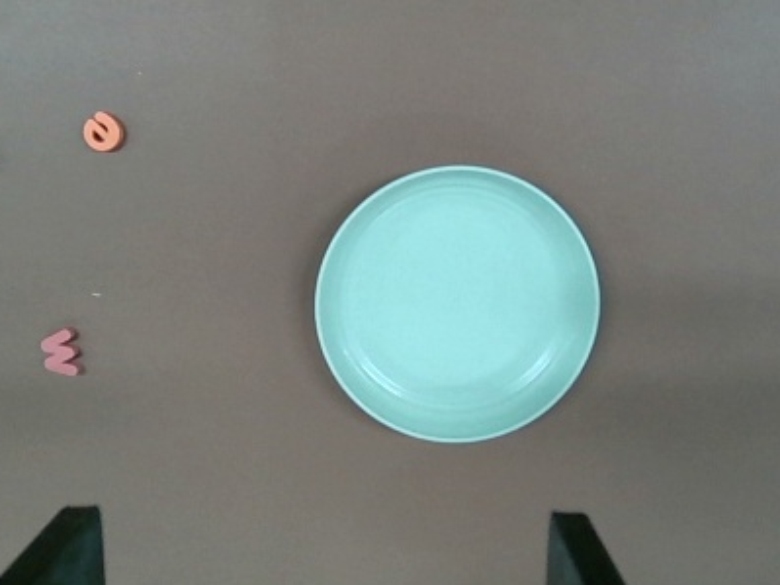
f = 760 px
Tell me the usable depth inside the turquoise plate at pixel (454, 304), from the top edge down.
2.0 centimetres
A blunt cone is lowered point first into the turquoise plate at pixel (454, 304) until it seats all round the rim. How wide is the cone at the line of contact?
18.7 centimetres
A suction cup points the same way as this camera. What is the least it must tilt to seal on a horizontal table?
13°
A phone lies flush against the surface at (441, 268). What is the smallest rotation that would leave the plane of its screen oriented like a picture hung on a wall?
89°
